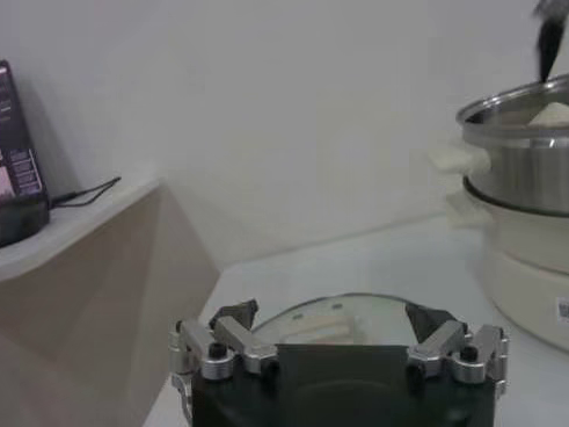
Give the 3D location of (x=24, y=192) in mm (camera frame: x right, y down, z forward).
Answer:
(-451, -37, 703)

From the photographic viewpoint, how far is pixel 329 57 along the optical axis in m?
0.618

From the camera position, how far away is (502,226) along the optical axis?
0.336 m

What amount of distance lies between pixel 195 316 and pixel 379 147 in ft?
1.674

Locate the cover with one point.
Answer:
(328, 311)

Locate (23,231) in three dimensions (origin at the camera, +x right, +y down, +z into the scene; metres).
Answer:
(-0.333, 0.023, 0.516)

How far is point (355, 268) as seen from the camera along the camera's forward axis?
597 mm

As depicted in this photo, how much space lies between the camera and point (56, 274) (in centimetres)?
82.9

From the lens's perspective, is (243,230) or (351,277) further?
(243,230)

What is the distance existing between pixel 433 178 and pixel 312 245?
0.836 ft

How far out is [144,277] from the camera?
80.6 cm

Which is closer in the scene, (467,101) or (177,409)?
(177,409)

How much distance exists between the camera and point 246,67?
2.112ft

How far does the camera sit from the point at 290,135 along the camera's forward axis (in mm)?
670

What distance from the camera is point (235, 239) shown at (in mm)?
752

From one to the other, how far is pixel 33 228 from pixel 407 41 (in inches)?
23.81

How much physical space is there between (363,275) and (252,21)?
0.440m
